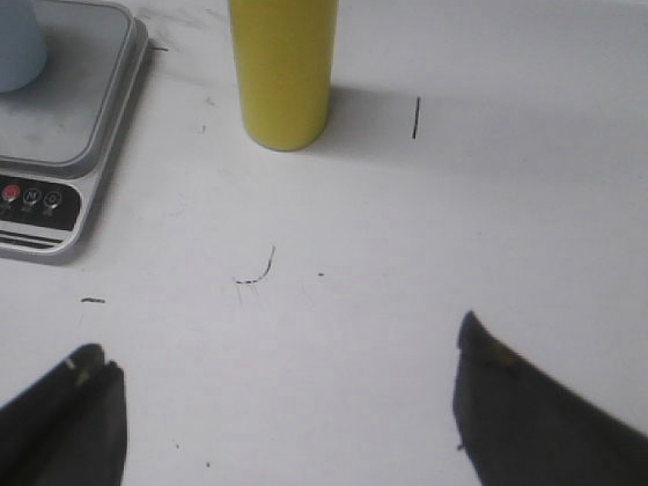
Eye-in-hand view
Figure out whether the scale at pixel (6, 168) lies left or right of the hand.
Left
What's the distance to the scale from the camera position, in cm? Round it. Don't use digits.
Thirty-nine centimetres
